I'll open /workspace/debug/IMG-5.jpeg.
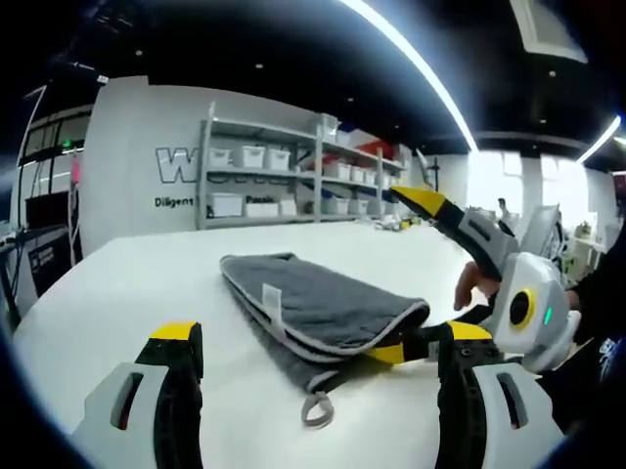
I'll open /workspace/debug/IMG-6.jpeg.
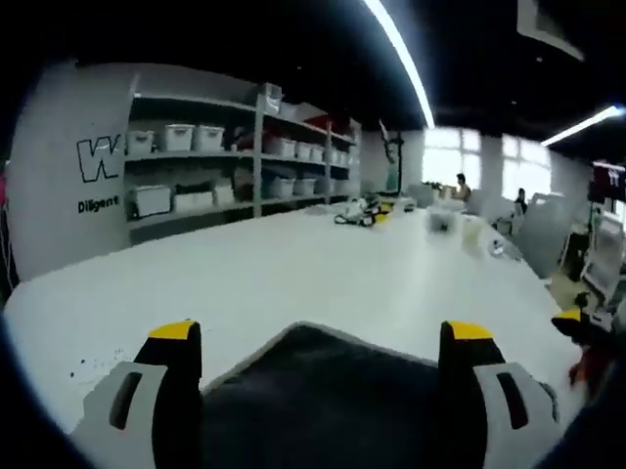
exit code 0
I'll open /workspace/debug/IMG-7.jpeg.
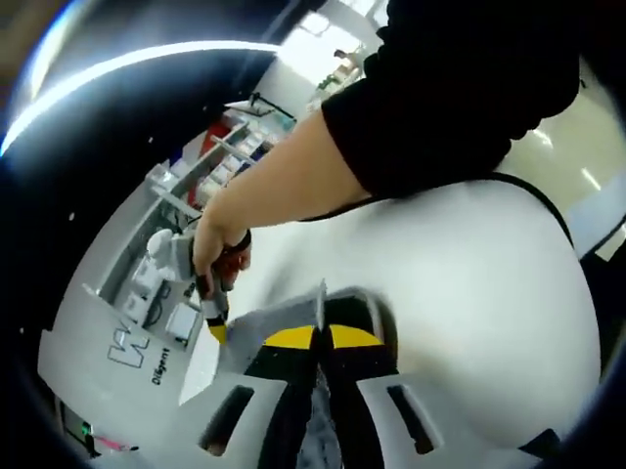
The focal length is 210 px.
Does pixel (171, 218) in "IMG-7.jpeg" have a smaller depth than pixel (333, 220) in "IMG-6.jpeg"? No.
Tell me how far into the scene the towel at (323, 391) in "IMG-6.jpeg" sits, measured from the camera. 0.14 m.
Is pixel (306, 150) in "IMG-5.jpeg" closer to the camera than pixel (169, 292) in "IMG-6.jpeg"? No.
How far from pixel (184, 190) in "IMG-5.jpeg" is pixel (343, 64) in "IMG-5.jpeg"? 2.66 m.
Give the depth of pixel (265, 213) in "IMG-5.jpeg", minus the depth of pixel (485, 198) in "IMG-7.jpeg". 2.55 m.
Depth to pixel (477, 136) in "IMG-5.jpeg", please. 3.54 m.
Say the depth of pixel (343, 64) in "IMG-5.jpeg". 2.09 m.
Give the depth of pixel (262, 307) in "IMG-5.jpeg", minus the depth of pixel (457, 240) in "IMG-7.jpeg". 0.11 m.
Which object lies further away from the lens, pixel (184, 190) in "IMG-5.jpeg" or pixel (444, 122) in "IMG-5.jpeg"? Pixel (444, 122) in "IMG-5.jpeg".
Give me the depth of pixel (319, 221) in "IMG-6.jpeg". 0.96 m.
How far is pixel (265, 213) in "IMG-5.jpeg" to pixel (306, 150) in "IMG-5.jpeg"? 1.38 m.
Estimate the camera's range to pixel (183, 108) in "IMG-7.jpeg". 2.49 m.
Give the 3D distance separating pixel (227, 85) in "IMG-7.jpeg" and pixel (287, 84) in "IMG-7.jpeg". 1.67 m.
